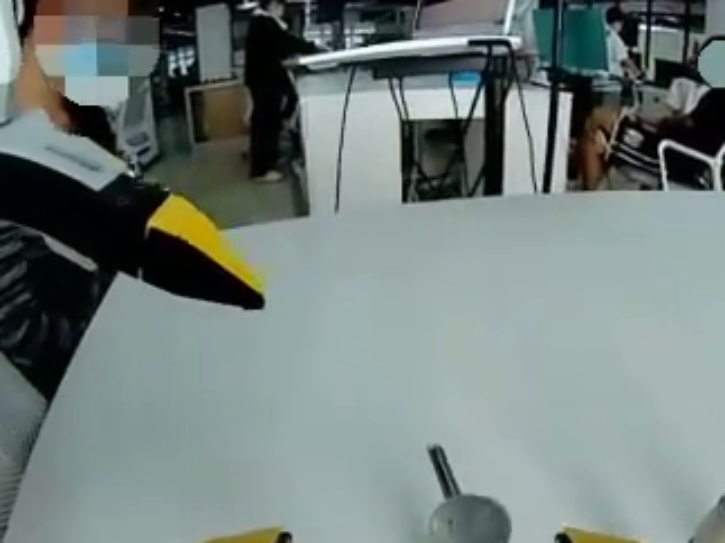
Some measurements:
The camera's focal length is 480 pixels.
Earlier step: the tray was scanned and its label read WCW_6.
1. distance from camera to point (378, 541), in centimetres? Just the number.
15.8
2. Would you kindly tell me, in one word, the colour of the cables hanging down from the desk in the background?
Black
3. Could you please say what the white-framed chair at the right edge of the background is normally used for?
Sitting on
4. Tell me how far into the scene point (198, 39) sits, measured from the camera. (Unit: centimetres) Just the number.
439.0
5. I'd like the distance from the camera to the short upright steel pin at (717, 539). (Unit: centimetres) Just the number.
8.7
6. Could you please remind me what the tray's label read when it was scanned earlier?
WCW_6
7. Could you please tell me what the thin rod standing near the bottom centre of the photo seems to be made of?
Shiny metal, possibly steel
